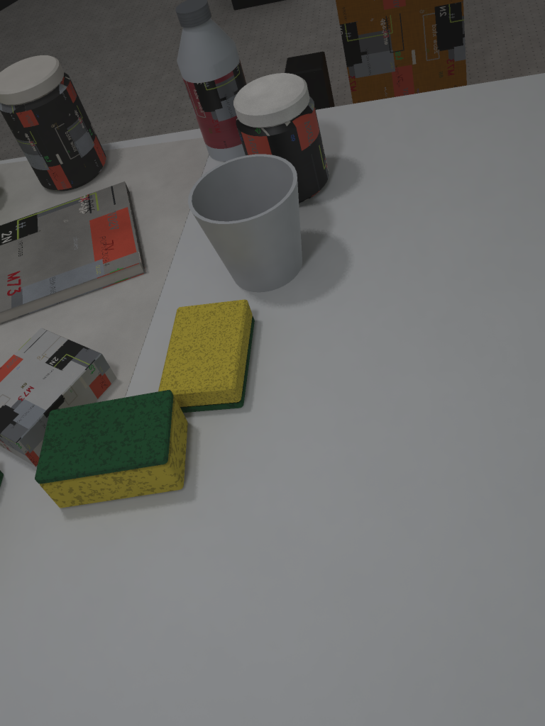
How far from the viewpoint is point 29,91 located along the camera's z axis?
0.702 m

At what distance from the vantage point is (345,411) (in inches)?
19.98

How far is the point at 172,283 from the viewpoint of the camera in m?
0.644

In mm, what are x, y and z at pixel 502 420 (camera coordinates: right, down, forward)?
(148, 37, 473)

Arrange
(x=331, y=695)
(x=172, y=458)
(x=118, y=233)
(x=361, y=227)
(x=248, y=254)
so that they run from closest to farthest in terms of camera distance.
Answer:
(x=331, y=695) < (x=172, y=458) < (x=248, y=254) < (x=361, y=227) < (x=118, y=233)

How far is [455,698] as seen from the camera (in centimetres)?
37.2

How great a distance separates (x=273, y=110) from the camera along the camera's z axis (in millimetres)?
606

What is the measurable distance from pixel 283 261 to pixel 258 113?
13.0cm

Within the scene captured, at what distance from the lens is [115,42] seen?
11.061ft

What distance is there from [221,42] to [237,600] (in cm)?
49.8

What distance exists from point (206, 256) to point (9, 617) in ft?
1.110

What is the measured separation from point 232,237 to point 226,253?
0.081ft

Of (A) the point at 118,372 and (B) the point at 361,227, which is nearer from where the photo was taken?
(A) the point at 118,372

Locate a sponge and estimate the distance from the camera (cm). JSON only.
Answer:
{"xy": [113, 449], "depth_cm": 48.3}

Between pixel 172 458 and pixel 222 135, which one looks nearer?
pixel 172 458

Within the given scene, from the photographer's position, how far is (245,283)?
0.605 metres

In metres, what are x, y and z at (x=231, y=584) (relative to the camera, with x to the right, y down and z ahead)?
(-0.025, 0.133, 0.442)

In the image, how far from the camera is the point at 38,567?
483 mm
